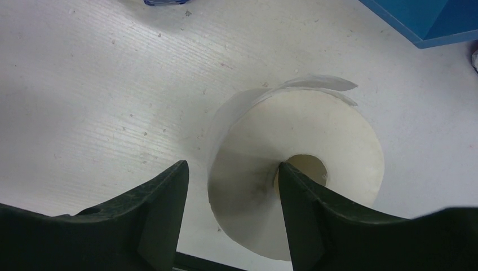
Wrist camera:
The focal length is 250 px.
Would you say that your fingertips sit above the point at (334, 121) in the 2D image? No
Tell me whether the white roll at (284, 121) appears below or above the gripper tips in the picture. Above
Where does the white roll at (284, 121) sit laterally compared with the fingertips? Right: 3.0 cm
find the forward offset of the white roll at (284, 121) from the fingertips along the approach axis About 1.3 cm
